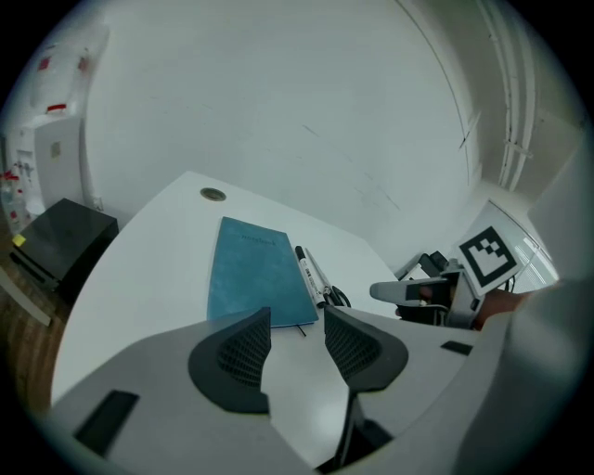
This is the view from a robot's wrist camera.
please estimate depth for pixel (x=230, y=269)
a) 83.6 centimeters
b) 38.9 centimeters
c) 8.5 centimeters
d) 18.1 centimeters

d

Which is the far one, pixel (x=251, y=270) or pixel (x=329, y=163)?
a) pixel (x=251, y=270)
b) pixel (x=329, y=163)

b

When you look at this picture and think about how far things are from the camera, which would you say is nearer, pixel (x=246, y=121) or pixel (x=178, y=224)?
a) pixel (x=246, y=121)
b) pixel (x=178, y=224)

b

